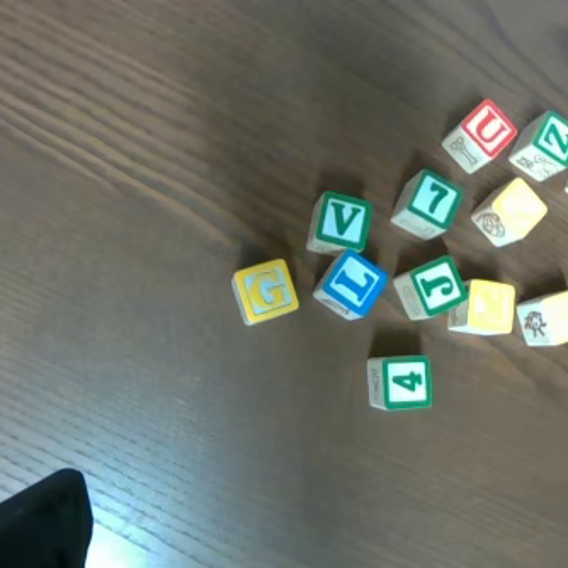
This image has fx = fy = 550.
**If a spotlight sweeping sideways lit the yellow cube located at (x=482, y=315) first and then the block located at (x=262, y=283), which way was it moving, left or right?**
Left

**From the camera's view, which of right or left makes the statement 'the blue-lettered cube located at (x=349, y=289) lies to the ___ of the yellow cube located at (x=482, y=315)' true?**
Left

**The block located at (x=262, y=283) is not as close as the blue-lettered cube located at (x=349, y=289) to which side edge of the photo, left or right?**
Right

